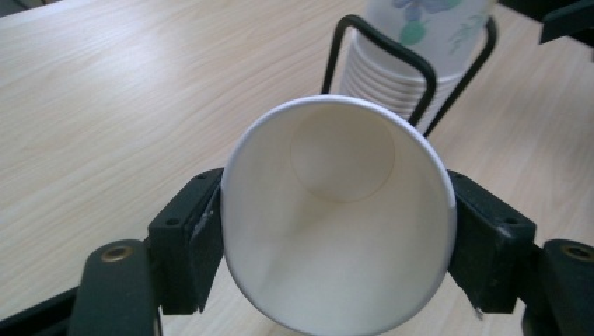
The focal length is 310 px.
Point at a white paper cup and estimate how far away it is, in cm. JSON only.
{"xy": [339, 206], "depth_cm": 12.8}
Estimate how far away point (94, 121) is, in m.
0.259
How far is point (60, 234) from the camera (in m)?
0.205
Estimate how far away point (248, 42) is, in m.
0.346
